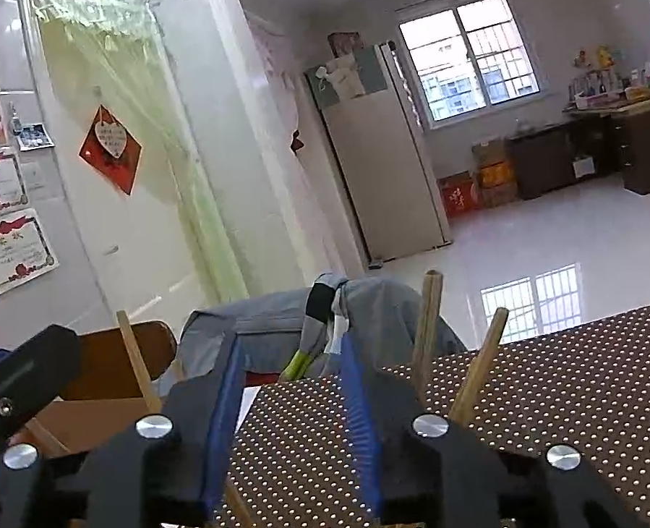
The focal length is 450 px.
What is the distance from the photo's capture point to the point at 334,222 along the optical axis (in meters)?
3.074

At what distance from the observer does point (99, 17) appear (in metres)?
1.539

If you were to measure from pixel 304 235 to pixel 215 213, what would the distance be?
1.504 ft

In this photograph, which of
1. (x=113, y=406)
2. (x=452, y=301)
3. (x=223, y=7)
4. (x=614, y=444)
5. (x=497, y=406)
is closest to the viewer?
(x=614, y=444)

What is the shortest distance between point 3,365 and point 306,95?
3.435m

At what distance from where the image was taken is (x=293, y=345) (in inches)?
27.80

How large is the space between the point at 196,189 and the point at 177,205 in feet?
0.398

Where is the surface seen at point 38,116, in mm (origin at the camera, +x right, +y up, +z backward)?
(-941, 475, -1203)

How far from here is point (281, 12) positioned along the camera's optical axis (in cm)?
331.9

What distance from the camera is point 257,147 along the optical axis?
213.0 centimetres

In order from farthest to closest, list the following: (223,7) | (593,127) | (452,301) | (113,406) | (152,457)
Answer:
(593,127) > (452,301) > (223,7) > (113,406) > (152,457)

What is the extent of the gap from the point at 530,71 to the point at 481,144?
0.956 m

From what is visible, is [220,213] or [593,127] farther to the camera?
[593,127]

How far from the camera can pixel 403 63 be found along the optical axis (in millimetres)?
4221

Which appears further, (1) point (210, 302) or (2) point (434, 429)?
(1) point (210, 302)

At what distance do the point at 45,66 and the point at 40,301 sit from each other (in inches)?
33.02

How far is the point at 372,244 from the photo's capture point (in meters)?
3.646

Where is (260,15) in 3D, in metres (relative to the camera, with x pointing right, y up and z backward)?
(-0.438, 1.766, -2.827)

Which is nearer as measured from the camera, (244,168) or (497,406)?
(497,406)

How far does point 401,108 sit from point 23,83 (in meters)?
2.746

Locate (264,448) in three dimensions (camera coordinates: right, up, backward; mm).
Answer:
(-63, -202, -456)

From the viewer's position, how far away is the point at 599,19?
3383 millimetres

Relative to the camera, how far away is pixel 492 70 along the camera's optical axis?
4048mm
